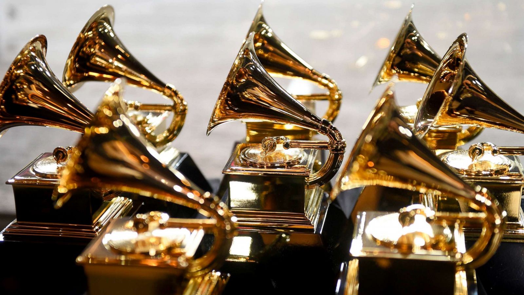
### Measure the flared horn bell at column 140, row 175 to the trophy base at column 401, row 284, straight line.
21.8 centimetres

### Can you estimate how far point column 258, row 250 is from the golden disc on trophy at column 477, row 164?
21.9 centimetres

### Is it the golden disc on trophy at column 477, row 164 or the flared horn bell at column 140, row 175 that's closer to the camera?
the flared horn bell

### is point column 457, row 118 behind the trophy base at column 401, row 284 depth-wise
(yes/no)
yes

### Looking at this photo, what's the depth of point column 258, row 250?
79.4 centimetres

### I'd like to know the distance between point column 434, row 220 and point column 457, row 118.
17.8 centimetres

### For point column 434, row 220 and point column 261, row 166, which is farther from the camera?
point column 261, row 166

